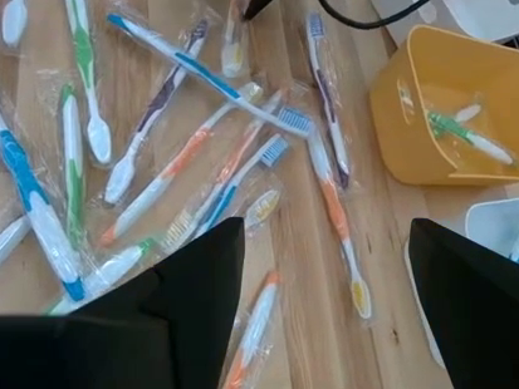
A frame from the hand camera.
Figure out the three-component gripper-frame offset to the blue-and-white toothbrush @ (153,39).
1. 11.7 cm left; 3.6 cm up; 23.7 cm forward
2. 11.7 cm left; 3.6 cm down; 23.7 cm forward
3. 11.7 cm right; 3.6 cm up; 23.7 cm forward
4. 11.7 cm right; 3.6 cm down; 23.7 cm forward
1
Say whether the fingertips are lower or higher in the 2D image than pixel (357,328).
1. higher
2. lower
1
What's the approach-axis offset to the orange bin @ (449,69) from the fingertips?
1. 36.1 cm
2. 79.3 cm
1
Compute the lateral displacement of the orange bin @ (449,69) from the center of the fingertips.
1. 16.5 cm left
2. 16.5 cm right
2
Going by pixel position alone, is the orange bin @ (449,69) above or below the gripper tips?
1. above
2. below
1
